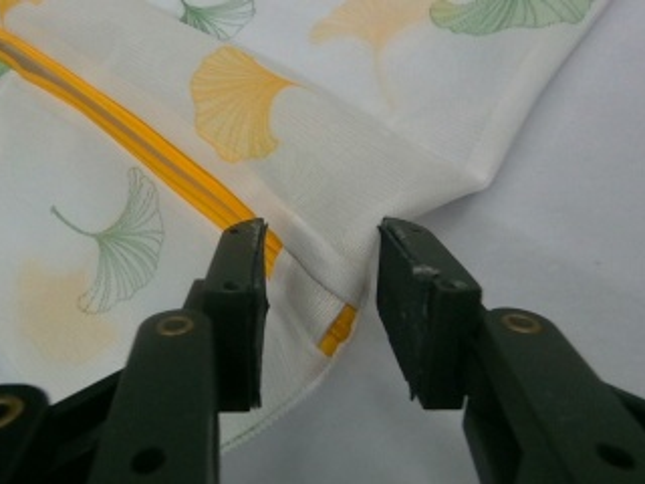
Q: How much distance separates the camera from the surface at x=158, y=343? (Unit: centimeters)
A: About 6.6 cm.
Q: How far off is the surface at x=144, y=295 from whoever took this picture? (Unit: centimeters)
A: The camera is 14.7 cm from the surface at x=144, y=295.
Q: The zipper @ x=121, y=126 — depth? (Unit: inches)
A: That's 6.8 in.
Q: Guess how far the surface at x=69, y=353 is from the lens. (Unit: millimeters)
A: That's 149 mm.
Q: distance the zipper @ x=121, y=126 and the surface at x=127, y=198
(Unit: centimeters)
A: Close to 3.2 cm.
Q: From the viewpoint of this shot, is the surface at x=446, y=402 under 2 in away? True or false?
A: false
